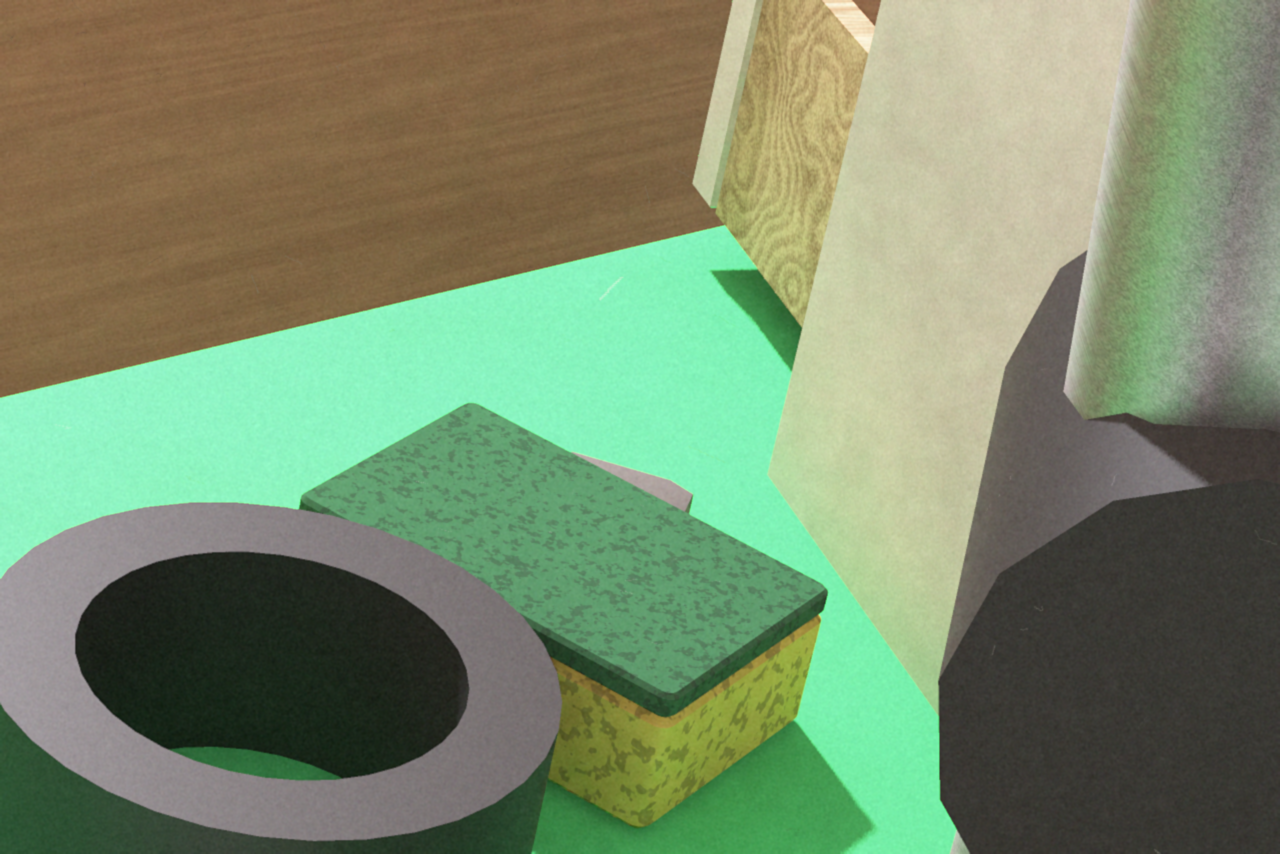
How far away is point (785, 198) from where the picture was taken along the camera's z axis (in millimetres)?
1033

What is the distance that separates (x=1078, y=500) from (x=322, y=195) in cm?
64.1

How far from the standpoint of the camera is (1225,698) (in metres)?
0.641

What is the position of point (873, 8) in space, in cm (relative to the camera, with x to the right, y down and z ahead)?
(5.8, -10.4, 104.5)

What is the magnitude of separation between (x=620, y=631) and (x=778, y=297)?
0.750 ft

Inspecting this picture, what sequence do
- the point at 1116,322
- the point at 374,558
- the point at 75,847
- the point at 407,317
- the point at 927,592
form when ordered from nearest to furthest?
the point at 1116,322
the point at 75,847
the point at 374,558
the point at 927,592
the point at 407,317

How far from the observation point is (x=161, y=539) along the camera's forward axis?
32.70 inches

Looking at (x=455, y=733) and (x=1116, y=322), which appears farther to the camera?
(x=455, y=733)

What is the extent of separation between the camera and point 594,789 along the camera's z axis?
860 mm

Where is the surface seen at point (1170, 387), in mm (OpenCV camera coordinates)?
(81, -6, 642)

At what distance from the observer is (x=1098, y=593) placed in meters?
0.636

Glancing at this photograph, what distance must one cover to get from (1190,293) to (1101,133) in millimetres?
214

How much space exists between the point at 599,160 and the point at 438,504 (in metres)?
0.454

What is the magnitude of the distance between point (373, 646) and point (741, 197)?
0.254m

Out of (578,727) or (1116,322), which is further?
(578,727)

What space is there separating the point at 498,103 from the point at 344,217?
6.1 centimetres

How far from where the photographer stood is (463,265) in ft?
4.300

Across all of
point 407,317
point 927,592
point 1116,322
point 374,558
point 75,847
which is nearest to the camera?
point 1116,322

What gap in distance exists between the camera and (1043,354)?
0.700 metres

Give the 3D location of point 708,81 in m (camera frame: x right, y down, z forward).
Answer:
(0.022, -0.111, 1.343)

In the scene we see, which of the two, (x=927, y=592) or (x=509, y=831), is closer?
(x=509, y=831)

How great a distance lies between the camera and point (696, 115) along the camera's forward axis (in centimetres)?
134.8

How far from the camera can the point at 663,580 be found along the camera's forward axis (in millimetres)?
878
